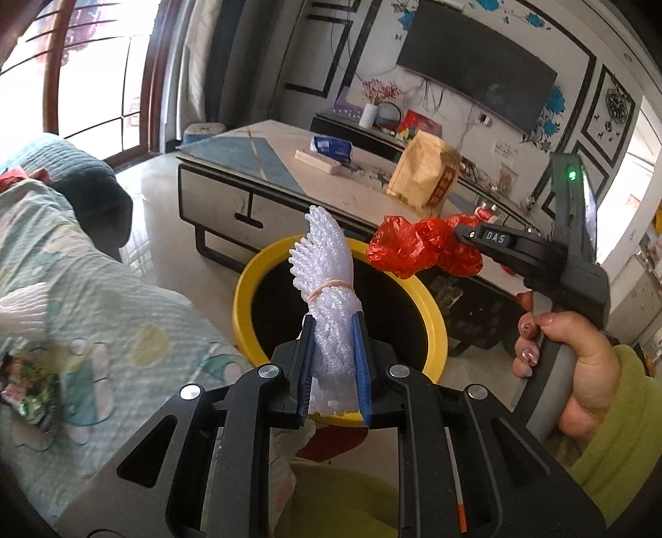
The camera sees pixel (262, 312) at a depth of 31.3 centimeters.
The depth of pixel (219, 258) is 95.2 centimeters.
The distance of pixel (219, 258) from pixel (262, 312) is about 73.9 centimeters.
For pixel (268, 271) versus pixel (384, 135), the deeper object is pixel (384, 135).
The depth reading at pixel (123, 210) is 56.4 centimeters.
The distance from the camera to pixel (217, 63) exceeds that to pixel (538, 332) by 113.0 centimeters.
